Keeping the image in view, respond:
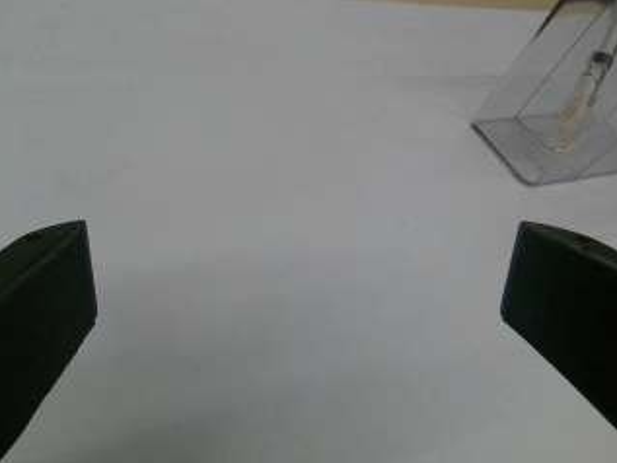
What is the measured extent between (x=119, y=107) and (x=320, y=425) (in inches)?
6.80

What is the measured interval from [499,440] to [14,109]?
24.7 cm

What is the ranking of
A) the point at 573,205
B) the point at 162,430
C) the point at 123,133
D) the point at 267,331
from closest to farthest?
the point at 162,430 < the point at 267,331 < the point at 123,133 < the point at 573,205

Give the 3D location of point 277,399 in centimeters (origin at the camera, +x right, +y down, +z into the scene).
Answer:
(-1.1, 5.8, 14.4)

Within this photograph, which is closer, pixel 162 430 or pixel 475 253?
pixel 162 430

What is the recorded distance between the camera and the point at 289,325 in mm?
161

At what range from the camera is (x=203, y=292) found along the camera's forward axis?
159mm

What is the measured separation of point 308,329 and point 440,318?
0.060 m

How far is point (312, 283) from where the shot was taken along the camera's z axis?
176 mm

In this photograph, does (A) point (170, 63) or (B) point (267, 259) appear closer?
(B) point (267, 259)

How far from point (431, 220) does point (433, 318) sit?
0.056 m

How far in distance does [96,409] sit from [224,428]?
0.040m

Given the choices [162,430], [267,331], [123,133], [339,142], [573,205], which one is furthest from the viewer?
[573,205]

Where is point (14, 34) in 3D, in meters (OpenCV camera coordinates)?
(-0.160, -0.108, 0.215)

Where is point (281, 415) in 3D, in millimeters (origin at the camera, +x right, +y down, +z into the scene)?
(-9, 62, 141)

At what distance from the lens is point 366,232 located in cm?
20.2

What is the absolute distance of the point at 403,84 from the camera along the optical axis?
29.4 cm

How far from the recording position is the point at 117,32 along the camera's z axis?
241 millimetres

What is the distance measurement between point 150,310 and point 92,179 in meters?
0.068

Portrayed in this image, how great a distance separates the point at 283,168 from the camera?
0.212 metres

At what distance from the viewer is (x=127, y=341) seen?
14.0 centimetres

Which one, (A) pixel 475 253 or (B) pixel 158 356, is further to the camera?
(A) pixel 475 253

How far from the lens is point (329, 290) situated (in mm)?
176
